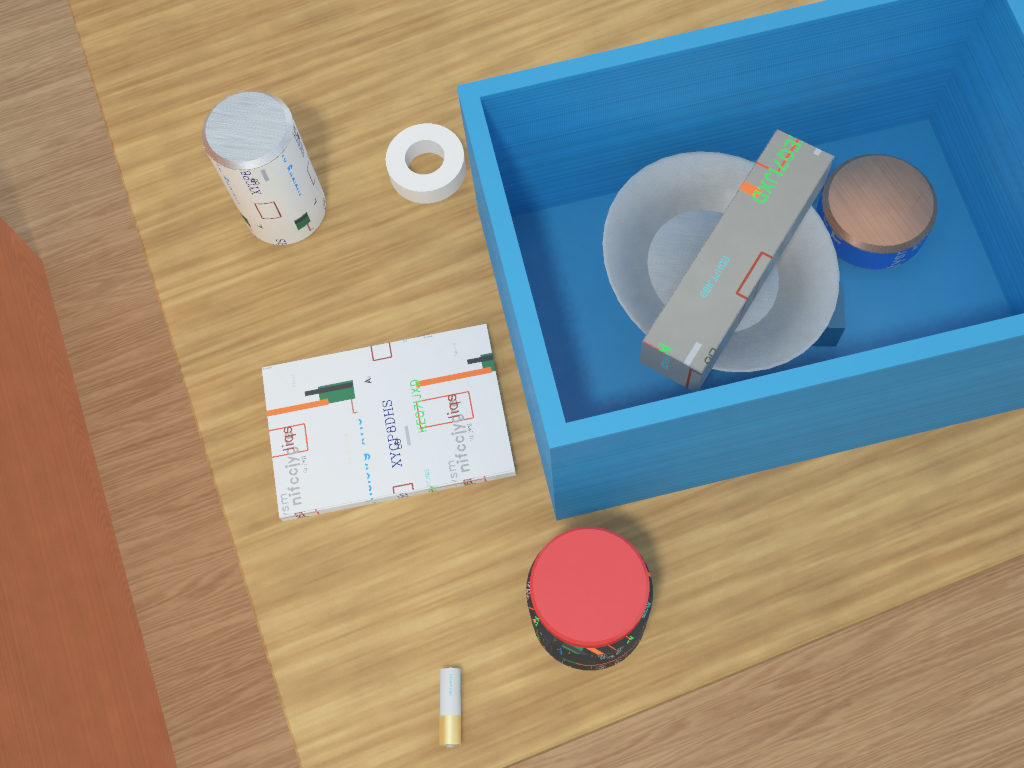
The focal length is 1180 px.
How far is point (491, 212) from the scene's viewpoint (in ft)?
2.44

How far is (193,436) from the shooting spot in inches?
62.34

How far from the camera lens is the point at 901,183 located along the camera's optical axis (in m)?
0.88

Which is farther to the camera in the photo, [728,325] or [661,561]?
[661,561]

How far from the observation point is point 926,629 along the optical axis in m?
1.44

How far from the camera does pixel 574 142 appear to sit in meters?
0.85

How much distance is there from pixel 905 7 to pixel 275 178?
1.480ft

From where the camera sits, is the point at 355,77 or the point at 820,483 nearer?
the point at 820,483

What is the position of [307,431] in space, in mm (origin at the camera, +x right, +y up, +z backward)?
(-151, -35, -869)

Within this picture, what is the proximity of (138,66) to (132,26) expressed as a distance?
0.142ft

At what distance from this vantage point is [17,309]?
4.896ft

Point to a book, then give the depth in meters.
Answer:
[386, 422], 0.868 meters

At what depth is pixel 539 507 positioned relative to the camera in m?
0.85

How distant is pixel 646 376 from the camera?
87.7 centimetres

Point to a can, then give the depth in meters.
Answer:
(877, 210), 0.876 meters

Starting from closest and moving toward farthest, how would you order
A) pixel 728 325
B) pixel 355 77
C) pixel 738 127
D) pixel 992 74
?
1. pixel 728 325
2. pixel 992 74
3. pixel 738 127
4. pixel 355 77

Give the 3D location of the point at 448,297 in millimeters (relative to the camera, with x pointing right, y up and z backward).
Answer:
(-49, 67, -913)

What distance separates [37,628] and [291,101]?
1.923 feet
